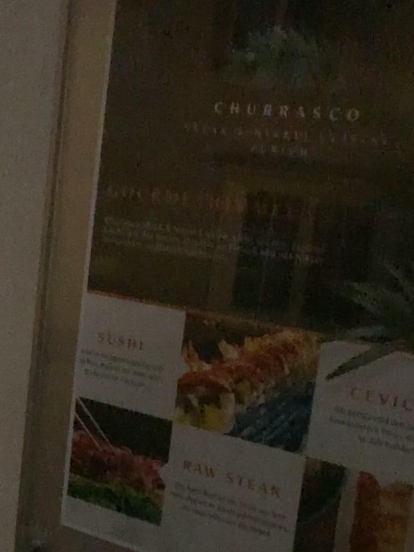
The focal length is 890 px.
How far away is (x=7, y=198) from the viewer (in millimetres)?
764

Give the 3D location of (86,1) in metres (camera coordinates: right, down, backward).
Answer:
(-0.09, -0.20, -0.68)

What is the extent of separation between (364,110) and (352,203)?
0.19 feet

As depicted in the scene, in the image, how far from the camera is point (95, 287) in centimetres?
68

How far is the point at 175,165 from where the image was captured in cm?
64

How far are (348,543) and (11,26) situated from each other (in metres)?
0.50

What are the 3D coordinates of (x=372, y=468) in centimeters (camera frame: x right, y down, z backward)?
(11, 12, -57)

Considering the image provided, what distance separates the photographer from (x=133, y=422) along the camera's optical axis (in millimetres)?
662

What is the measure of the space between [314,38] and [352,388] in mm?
226

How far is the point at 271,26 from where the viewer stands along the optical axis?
1.97 feet

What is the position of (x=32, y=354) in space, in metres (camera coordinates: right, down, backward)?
(-0.15, 0.07, -0.74)

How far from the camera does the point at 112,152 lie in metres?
0.67

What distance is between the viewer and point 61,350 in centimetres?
69

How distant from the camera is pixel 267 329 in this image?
61 centimetres

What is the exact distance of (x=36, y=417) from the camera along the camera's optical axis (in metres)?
0.73

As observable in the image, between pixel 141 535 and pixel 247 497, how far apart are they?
0.10 m
